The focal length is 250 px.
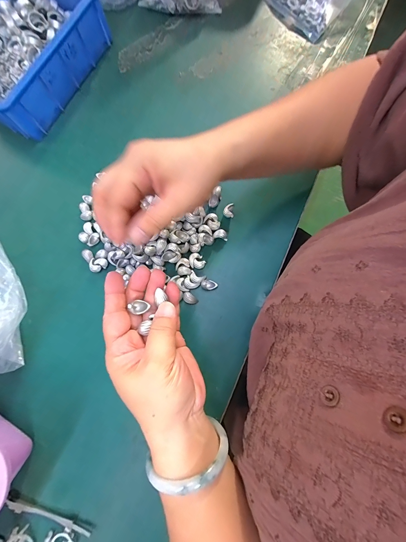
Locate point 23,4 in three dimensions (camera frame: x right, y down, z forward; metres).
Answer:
(-0.264, -0.392, 0.364)

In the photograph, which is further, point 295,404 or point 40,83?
point 40,83

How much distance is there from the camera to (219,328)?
309 millimetres

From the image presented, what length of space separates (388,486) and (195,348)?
0.677 ft

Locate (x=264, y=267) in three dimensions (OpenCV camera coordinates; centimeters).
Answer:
(8.1, -0.5, 32.4)

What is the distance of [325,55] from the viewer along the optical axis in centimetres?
38.3

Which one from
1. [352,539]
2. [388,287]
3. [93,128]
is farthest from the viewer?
[93,128]

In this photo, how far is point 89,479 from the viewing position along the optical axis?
0.909 ft

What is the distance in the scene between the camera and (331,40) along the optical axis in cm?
38.9

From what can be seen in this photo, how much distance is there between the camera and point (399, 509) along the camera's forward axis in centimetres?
11.7

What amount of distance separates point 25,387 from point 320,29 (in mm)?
662

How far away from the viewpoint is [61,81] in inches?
14.41

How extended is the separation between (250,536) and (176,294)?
0.635ft

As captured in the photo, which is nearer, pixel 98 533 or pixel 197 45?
pixel 98 533

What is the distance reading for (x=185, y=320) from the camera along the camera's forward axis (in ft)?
1.009

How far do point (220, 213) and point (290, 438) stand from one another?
0.258 m

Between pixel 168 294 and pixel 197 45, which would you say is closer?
pixel 168 294

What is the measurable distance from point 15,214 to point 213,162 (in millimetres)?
320

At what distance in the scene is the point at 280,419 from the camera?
176 mm

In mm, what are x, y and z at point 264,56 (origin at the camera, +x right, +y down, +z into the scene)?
(96, -336, 388)

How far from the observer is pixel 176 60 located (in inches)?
15.63

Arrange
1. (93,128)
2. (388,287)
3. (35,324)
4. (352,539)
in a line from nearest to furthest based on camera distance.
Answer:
(352,539), (388,287), (35,324), (93,128)

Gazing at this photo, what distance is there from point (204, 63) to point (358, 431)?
49.8 centimetres
